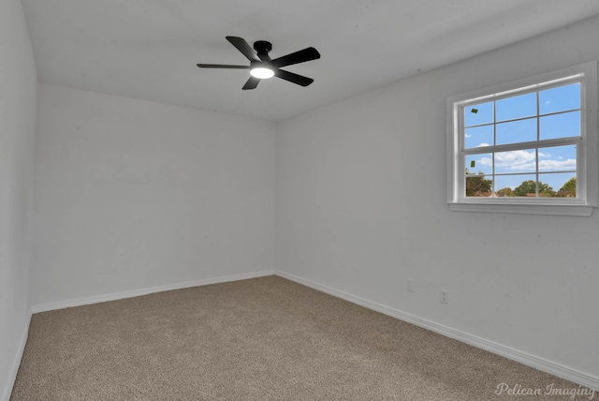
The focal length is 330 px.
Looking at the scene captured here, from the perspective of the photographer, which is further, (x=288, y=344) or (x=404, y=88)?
(x=404, y=88)

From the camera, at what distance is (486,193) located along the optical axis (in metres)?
2.87

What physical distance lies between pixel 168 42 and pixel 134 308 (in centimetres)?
275

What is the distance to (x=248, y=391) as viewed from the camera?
6.89 ft

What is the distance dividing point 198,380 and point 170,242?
98.9 inches

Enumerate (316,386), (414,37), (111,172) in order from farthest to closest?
1. (111,172)
2. (414,37)
3. (316,386)

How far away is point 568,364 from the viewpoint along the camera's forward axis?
230 centimetres

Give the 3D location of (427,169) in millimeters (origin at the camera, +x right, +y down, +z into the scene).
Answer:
(1236, -303, 3205)

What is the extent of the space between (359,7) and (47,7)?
208 centimetres

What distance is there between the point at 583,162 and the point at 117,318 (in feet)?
13.8

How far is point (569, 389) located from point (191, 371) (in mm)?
2543

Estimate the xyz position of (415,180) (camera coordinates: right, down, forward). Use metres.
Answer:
(1.16, -0.20, 3.31)

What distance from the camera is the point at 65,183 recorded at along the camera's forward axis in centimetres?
371

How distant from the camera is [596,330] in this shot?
2191 mm

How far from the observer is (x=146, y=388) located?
6.98 feet

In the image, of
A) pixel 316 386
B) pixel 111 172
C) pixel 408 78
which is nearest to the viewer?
pixel 316 386

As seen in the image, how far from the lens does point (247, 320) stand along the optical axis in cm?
329

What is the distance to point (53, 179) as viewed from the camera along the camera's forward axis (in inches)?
143

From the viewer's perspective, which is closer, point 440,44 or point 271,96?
point 440,44

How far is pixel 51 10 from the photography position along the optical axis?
2.25 m

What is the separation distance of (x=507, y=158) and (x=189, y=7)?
105 inches

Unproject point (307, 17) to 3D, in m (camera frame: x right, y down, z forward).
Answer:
(0.06, -1.27, 2.31)

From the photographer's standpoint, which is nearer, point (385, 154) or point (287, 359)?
point (287, 359)
